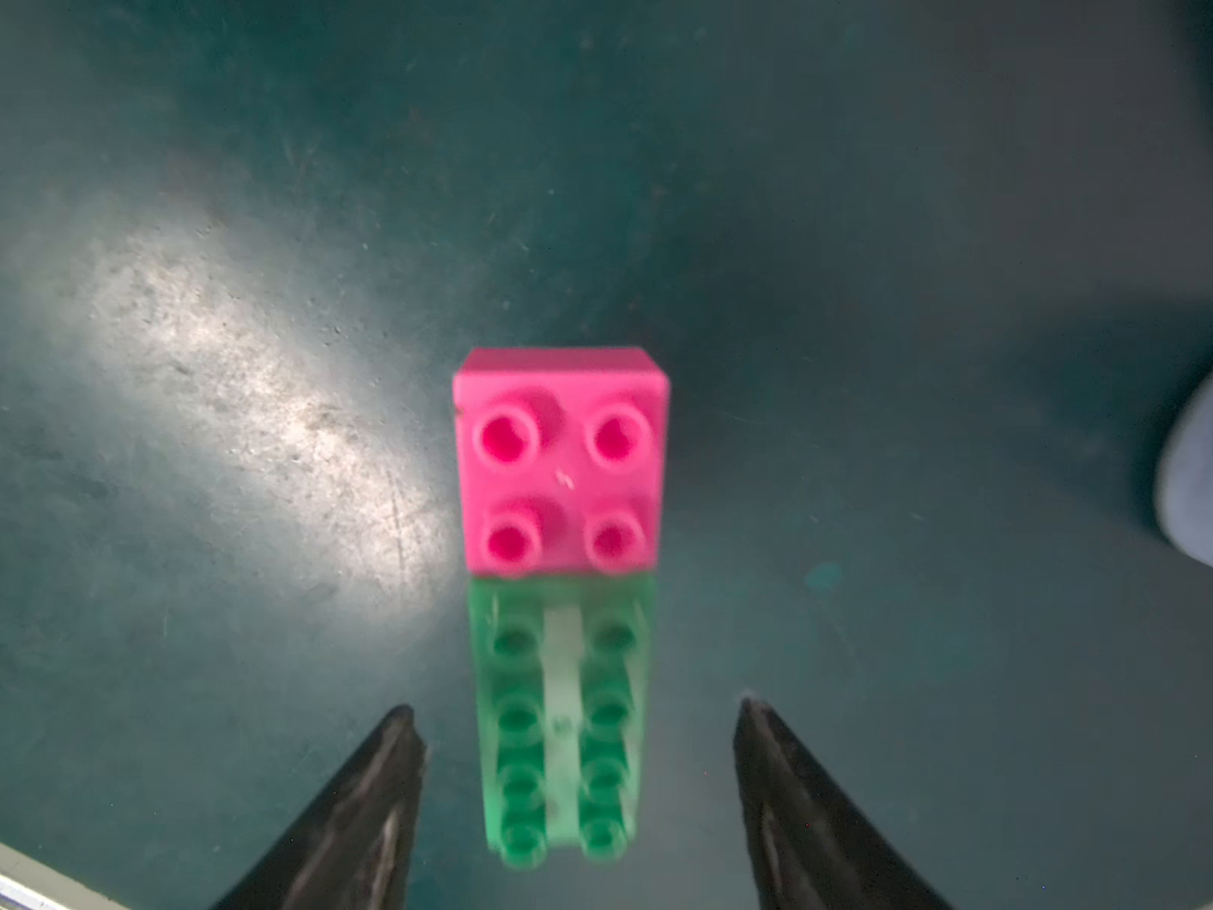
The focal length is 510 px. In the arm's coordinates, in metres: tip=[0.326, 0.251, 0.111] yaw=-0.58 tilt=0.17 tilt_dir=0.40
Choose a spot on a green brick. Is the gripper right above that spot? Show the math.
Green brick: at (562, 630)
Where the gripper would land: (567, 734)
Gap right in the image ≈ -0.001 m
Gap up in the image ≈ 0.022 m
Image right, in the arm's axes = (cos(yaw), sin(yaw)) = (cos(-0.58), sin(-0.58)) = (0.836, -0.548)
Image up, in the arm's axes = (-sin(yaw), cos(yaw)) = (0.548, 0.836)
Move = gap right · image right + gap up · image up = -0.001 · (0.836, -0.548) + 0.022 · (0.548, 0.836) = (0.011, 0.019) m
Target = tip + move = (0.326, 0.251) + (0.011, 0.019) = (0.337, 0.270) m
Length of the move = √(0.011² + 0.019²) = 0.022 m
Lined up (within 0.02 m)? 0.022 ≥ 0.02, so no
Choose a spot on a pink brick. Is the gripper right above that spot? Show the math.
Pink brick: at (557, 412)
Where the gripper would land: (567, 734)
Gap right in the image ≈ -0.001 m
Gap up in the image ≈ 0.059 m
Image right, in the arm's axes = (cos(yaw), sin(yaw)) = (cos(-0.58), sin(-0.58)) = (0.836, -0.548)
Image up, in the arm's axes = (-sin(yaw), cos(yaw)) = (0.548, 0.836)
Move = gap right · image right + gap up · image up = -0.001 · (0.836, -0.548) + 0.059 · (0.548, 0.836) = (0.031, 0.050) m
Target = tip + move = (0.326, 0.251) + (0.031, 0.050) = (0.357, 0.301) m
Length of the move = √(0.031² + 0.050²) = 0.059 m
Lined up (within 0.02 m)? 0.059 ≥ 0.02, so no
